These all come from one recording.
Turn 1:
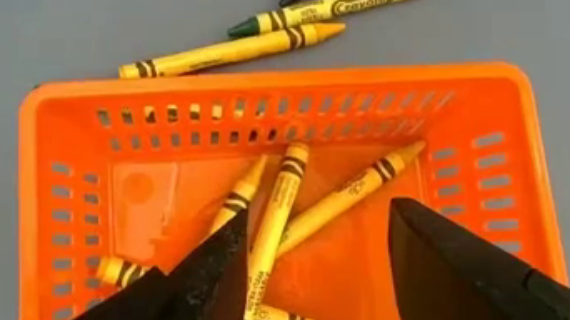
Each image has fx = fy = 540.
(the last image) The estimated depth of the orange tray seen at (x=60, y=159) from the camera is 160 millimeters.
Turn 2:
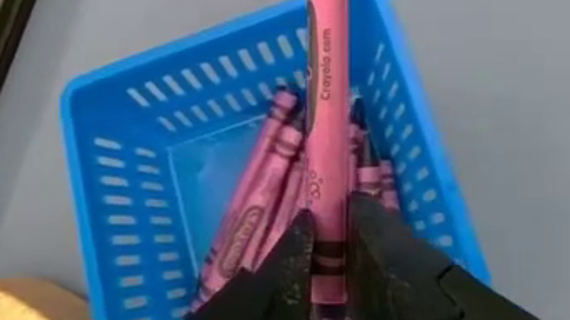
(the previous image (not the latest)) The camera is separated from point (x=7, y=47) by 200 millimeters.
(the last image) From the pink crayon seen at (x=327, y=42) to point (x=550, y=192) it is 131 millimeters.
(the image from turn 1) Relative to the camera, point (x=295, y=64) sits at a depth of 220 millimeters.
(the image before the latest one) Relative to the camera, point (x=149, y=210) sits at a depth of 199 millimeters.
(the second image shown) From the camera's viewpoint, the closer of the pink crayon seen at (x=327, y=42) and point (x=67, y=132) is the pink crayon seen at (x=327, y=42).
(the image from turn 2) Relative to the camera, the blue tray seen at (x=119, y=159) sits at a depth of 194 millimeters.
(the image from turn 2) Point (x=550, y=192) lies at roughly 197 millimeters from the camera.
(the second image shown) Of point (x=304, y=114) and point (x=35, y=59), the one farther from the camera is point (x=35, y=59).
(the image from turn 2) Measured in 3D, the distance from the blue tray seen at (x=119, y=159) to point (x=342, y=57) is 115 millimeters.
